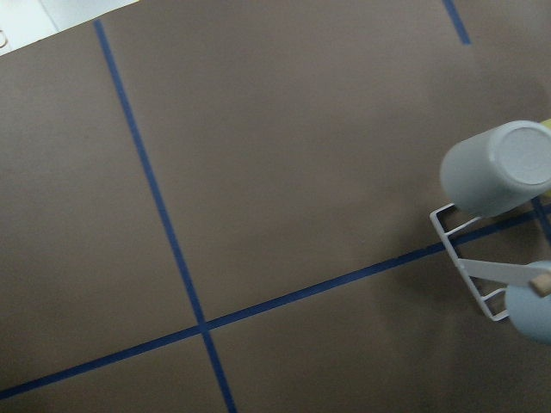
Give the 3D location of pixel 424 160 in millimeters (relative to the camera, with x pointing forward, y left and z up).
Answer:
(455, -169, 54)

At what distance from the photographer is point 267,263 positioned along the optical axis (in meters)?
0.461

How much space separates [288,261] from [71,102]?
329mm

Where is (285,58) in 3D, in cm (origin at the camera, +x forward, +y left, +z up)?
(47.5, -1.2, 17.8)

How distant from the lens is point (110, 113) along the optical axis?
1.595ft

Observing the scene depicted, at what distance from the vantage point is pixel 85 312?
18.60 inches

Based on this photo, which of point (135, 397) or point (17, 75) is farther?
point (17, 75)

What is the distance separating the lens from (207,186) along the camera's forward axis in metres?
0.472

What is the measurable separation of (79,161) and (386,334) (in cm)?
41.4

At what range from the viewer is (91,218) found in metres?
0.480

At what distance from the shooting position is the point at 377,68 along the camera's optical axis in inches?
18.33

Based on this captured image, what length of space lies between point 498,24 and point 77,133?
20.24 inches

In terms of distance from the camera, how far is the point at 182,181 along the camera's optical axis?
47.4 centimetres

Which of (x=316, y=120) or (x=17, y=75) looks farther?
(x=17, y=75)

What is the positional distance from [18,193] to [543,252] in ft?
2.024

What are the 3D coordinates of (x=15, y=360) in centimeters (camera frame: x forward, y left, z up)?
(47.5, 31.0, -18.2)

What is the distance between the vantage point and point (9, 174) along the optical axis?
0.491 m

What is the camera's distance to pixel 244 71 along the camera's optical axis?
47.7 cm

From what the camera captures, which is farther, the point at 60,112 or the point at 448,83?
the point at 60,112

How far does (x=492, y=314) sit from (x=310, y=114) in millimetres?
302

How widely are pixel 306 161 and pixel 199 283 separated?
0.620 feet
